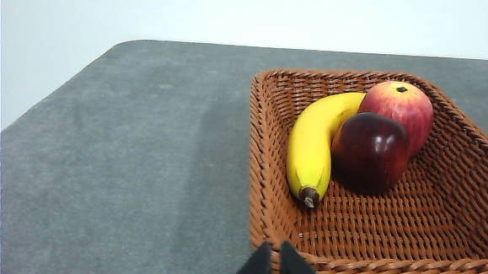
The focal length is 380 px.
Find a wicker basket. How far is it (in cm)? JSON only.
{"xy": [471, 204], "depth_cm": 29.5}
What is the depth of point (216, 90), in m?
0.530
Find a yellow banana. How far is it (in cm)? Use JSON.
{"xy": [313, 144], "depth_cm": 31.5}
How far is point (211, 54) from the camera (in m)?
0.661
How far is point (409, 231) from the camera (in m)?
0.291
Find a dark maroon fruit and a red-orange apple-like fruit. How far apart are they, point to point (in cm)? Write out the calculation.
Dark maroon fruit: pixel (371, 151), depth ≈ 29.8 cm
Red-orange apple-like fruit: pixel (401, 104), depth ≈ 33.6 cm
Gap across the image ≈ 5.6 cm
Depth gap = 33.6 - 29.8 = 3.8 cm
Distance = sqrt(gap across the image^2 + depth gap^2) = sqrt(5.6^2 + 3.8^2) = 6.8 cm
